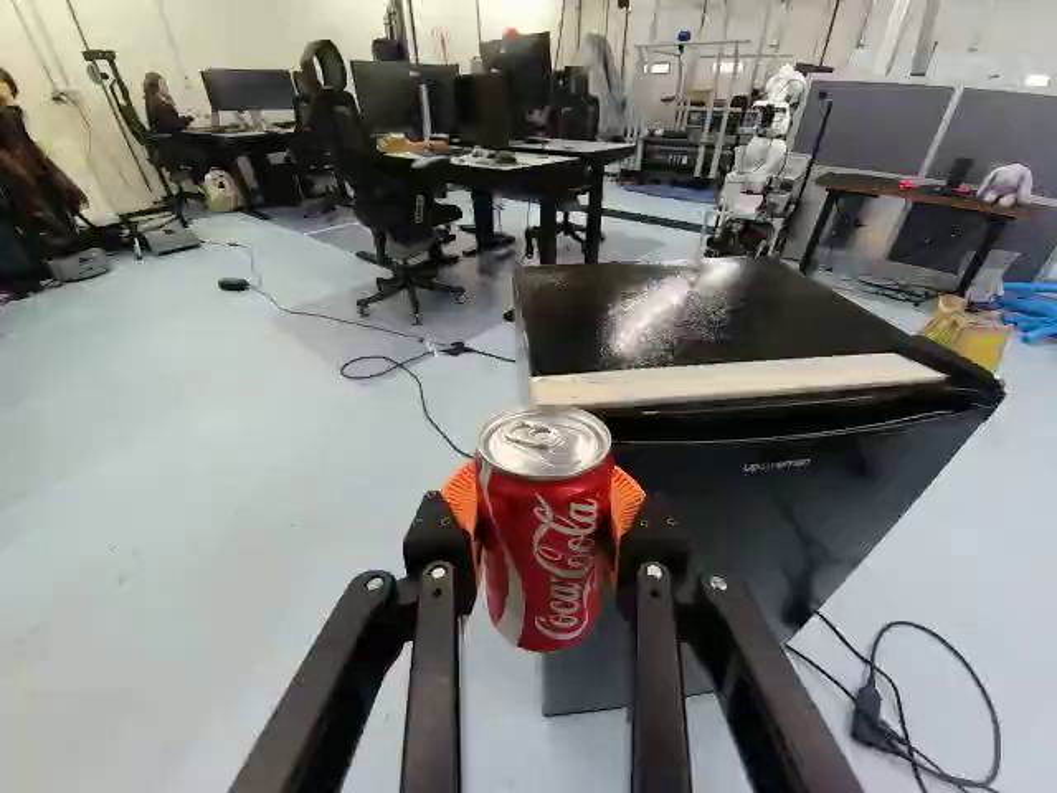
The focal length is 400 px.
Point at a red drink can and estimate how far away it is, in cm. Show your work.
Pixel: (534, 590)
Opposite edges: (486, 528), (603, 528)
Apparent size = 603 - 486 = 117 px
True size ≈ 4.7 cm
Depth = focal length · true size / apparent size = 400 · 4.7 / 117 = 16.1 cm
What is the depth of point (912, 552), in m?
1.13
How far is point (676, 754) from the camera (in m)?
0.08
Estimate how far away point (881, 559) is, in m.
1.12
